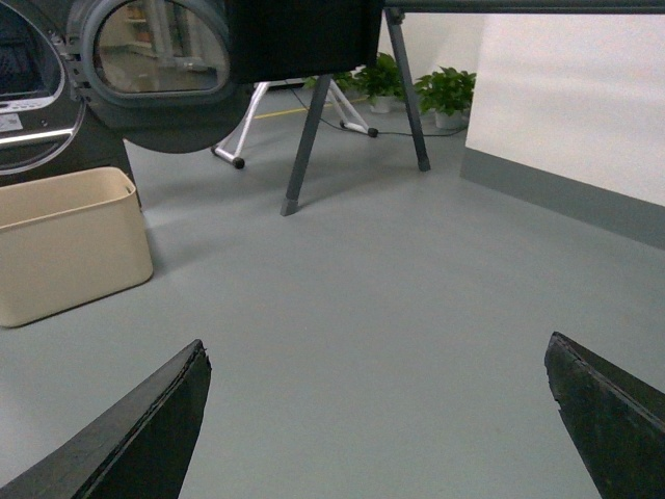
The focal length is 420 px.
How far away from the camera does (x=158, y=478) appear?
0.078 metres

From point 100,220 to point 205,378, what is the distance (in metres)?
0.952

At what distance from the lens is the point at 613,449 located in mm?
78

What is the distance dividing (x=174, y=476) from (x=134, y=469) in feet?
0.054

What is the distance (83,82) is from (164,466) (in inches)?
47.58

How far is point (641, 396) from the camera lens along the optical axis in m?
0.075

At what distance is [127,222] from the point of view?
0.951 metres

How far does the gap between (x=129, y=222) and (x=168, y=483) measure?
3.234ft

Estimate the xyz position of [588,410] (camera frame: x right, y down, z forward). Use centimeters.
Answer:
(5.2, 3.2, 8.4)

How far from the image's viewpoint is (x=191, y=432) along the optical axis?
9.0cm

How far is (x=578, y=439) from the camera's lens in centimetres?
8.7

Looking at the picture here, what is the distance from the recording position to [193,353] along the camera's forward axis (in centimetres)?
9.2

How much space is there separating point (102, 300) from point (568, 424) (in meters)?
1.051

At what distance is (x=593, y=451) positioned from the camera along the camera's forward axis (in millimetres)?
84

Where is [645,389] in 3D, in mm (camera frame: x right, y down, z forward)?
(58, 25, 76)

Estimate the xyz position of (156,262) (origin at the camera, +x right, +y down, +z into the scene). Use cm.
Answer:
(-46.2, 2.1, 107.9)

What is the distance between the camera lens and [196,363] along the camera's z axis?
0.304ft
